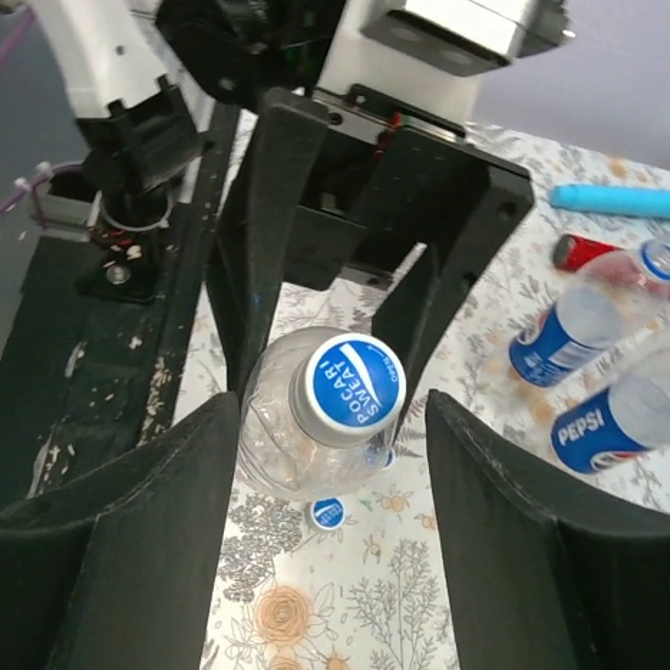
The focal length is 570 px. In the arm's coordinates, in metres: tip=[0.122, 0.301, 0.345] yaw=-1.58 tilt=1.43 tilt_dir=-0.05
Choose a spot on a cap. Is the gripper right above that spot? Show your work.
Cap: at (347, 390)
Spot straight below the gripper: (330, 406)
Error right in the image: about 0.004 m
Error up in the image: about 0.004 m
Image right, in the arm's axes = (cos(yaw), sin(yaw)) = (cos(-1.58), sin(-1.58)) = (-0.009, -1.000)
Image up, in the arm's axes = (-sin(yaw), cos(yaw)) = (1.000, -0.009)
Move = error right * image right + error up * image up = 0.004 * (-0.009, -1.000) + 0.004 * (1.000, -0.009) = (0.004, -0.004) m
New position = tip + move = (0.122, 0.301) + (0.004, -0.004) = (0.126, 0.297) m
Length of the move = sqrt(0.004^2 + (-0.004)^2) = 0.006 m
Lined up (within 0.02 m)? 0.006 < 0.02, so yes
